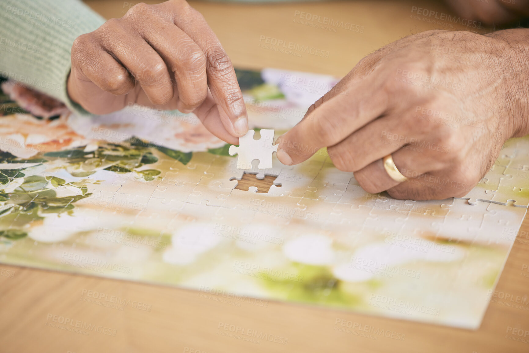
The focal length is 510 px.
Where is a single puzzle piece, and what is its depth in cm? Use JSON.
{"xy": [254, 149], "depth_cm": 29.3}
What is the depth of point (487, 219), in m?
0.269
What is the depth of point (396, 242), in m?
0.257
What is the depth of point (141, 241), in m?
0.255
